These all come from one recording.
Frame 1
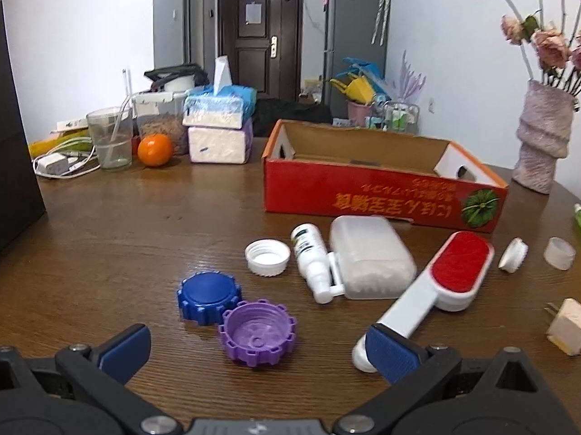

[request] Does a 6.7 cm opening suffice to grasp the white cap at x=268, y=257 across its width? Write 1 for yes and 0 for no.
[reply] 1
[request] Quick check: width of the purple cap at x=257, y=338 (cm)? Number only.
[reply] 5.3
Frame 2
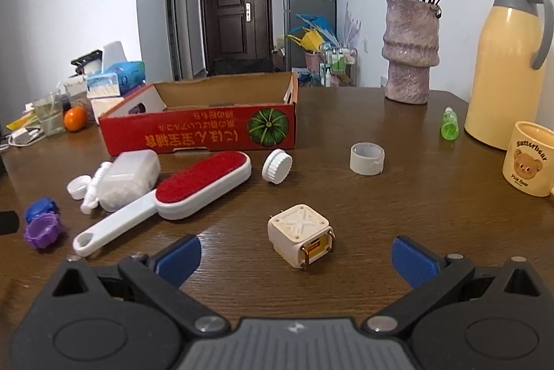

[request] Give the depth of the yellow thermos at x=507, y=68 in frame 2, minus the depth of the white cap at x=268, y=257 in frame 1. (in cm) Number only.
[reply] 5.0
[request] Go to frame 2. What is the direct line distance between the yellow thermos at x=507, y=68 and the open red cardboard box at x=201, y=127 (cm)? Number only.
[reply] 49.7
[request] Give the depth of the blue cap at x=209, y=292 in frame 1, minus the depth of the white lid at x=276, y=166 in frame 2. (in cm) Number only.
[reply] -6.4
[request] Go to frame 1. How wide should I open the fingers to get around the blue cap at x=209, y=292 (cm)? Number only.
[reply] 5.2
